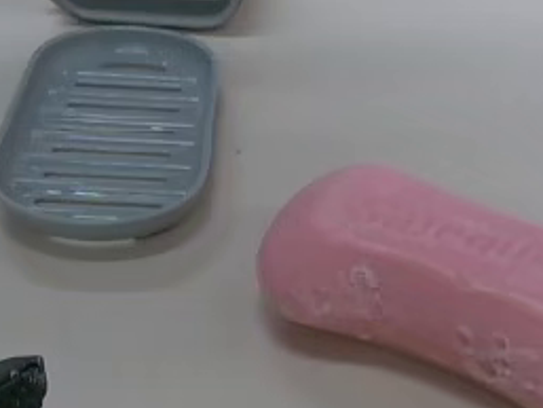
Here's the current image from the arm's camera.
The camera's distance to the surface at <383, 339> comes out to 16.8 cm.
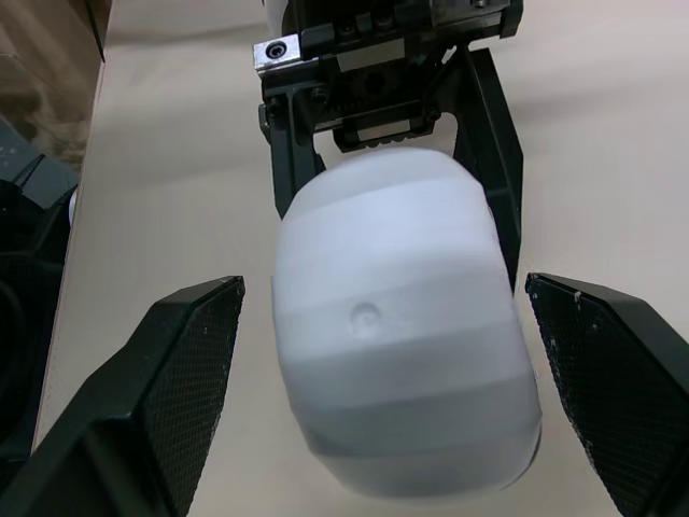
The camera's distance to the surface at <432, 93> comes out to 13.8 cm.
